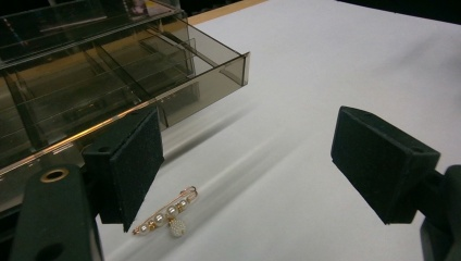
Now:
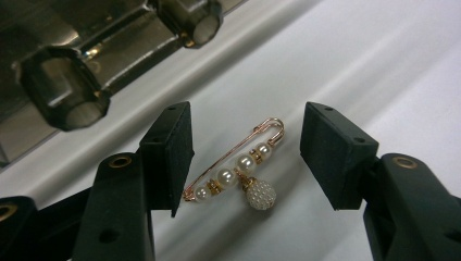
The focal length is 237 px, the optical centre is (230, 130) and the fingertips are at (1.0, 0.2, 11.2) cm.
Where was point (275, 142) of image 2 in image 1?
[191, 200]
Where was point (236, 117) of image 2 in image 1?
[171, 187]
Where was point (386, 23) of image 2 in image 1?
[261, 137]
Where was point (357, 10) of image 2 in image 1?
[246, 130]
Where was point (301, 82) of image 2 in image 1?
[211, 168]
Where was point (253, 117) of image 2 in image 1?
[182, 187]
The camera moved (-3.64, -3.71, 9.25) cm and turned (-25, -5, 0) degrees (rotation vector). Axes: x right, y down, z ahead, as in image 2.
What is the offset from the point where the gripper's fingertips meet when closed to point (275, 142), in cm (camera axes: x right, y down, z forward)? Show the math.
Match in image 1: (191, 200)
Lens distortion: small
Corrected for the turn = (191, 200) rotated by (25, 5, 0) degrees = (213, 94)
Parallax in x = 213 − 275 = -62 px
Pixels from centre = 213 − 230 = -17 px
Depth = (focal length × move right − pixels from centre × move ahead) / parallax = (237 × (-3.64) − (-17) × 9.25) / (-62) = (-862.68 − (-157.25)) / (-62) = -705.43 / (-62) = 11.4 cm
Right of the camera = (x − centre x) × depth / focal length = (275 − 230) × 11.4 / 237 = 2.2 cm
Down from the camera = (y − centre y) × depth / focal length = (142 − 130) × 11.4 / 237 = 0.6 cm
From the fingertips = (right, down, depth) − fingertips = (2.2, 0.6, 11.4) − (1.0, 0.2, 11.2) = (1.2, 0.4, 0.2) cm
Is that point where the fingertips would close? yes
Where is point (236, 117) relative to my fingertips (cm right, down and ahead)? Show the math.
Match in image 1: (171, 187)
Lens distortion: small
Corrected for the turn = (171, 187) rotated by (25, 5, 0) degrees = (193, 82)
Parallax in x = 193 − 236 = -43 px
Pixels from centre = 193 − 230 = -37 px
Depth = (focal length × move right − pixels from centre × move ahead) / parallax = (237 × (-3.64) − (-37) × 9.25) / (-43) = (-862.68 − (-342.25)) / (-43) = -520.43 / (-43) = 12.1 cm
Right of the camera = (x − centre x) × depth / focal length = (236 − 230) × 12.1 / 237 = 0.3 cm
Down from the camera = (y − centre y) × depth / focal length = (117 − 130) × 12.1 / 237 = -0.7 cm
From the fingertips = (right, down, depth) − fingertips = (0.3, -0.7, 12.1) − (1.0, 0.2, 11.2) = (-0.7, -0.9, 0.9) cm
Is that point where the fingertips would close? maybe
